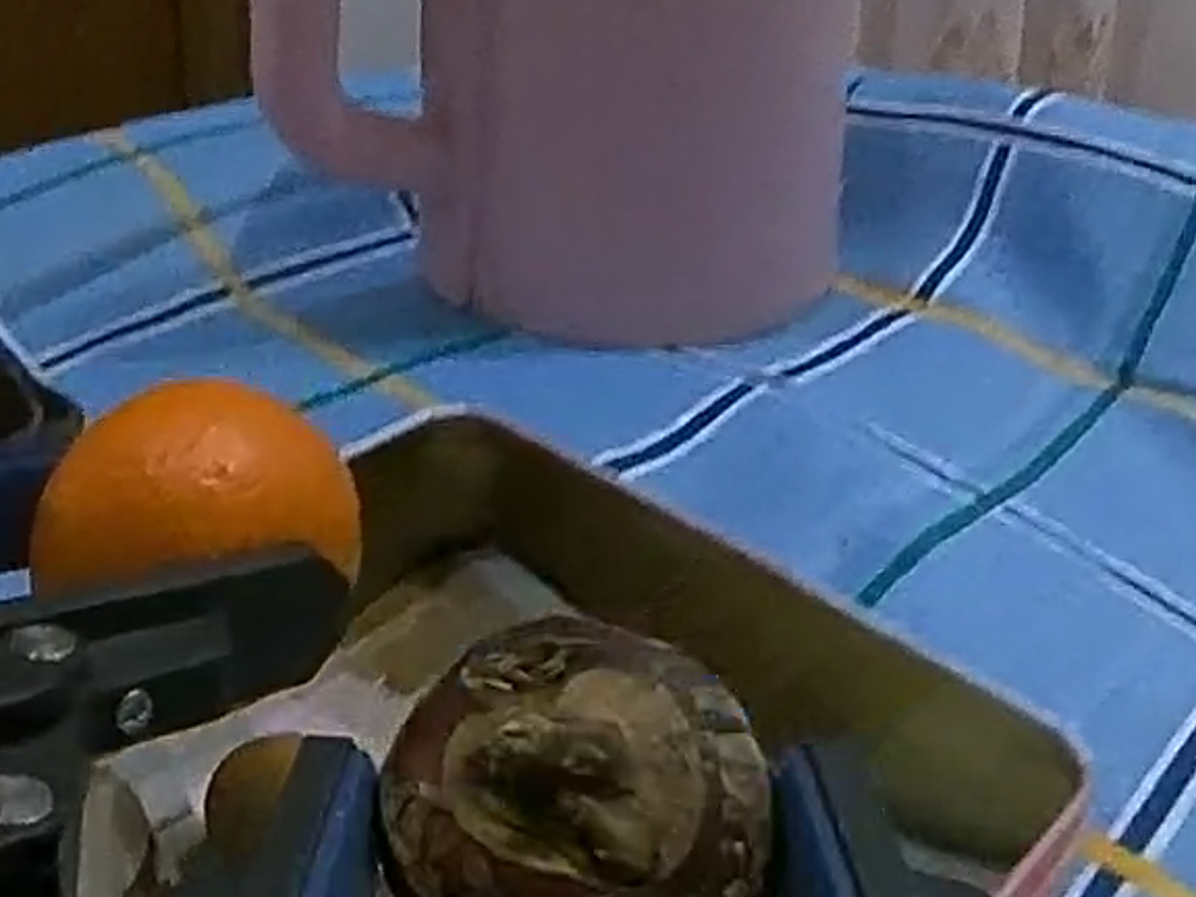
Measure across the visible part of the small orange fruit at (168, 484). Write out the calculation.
True span ≈ 4.1 cm
Opposite edges: (45, 491), (349, 476)
Span in pixels = √((349 - 45)² + (491 - 476)²) = 304 px
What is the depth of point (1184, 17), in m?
1.057
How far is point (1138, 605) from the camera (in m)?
0.269
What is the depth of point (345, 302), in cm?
40.2
